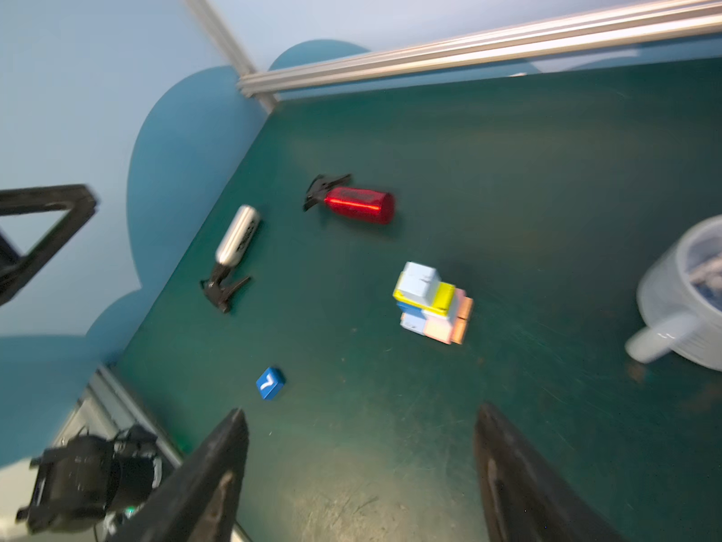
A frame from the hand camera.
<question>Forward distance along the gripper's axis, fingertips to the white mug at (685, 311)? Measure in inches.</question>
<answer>4.7</answer>
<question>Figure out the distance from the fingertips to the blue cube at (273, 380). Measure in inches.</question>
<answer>15.0</answer>
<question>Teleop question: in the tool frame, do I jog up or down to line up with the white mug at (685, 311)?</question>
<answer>down</answer>
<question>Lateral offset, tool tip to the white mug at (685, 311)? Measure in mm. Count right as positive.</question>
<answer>+254</answer>
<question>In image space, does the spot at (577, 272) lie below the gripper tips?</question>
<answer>no</answer>
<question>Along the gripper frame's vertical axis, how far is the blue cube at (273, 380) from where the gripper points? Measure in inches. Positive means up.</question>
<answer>-10.5</answer>
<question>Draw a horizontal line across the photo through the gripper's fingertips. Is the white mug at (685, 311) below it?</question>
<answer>no</answer>
